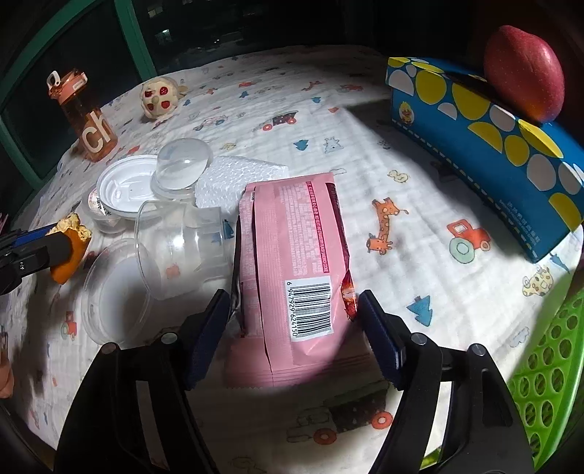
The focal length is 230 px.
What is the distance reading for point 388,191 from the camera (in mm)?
165

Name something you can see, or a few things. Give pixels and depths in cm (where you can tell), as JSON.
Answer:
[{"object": "red apple", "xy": [522, 73]}, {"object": "clear cup", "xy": [179, 252]}, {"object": "orange bottle", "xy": [84, 117]}, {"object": "green mesh basket", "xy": [548, 368]}, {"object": "pink snack wrapper", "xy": [296, 263], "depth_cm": 11.2}, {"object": "blue tissue box", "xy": [485, 146]}]

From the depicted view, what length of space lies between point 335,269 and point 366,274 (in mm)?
30

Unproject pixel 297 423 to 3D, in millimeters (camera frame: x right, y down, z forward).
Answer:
(2, 98, 87)

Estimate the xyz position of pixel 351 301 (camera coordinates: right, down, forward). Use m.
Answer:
(0.030, 0.034, 0.109)

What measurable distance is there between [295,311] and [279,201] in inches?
2.41

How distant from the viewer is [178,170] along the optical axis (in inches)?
6.90

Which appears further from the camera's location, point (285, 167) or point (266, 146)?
point (266, 146)

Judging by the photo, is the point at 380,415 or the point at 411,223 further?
the point at 411,223

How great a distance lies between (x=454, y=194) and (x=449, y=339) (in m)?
0.120

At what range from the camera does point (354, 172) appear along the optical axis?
182mm

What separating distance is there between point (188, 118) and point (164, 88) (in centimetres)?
10.2

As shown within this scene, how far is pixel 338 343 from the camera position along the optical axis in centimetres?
10.1

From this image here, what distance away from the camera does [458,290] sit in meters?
0.110

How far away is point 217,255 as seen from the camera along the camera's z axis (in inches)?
4.88

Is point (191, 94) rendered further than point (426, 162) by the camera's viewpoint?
Yes

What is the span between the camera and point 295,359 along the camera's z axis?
0.099 meters

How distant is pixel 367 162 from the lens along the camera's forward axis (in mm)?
187
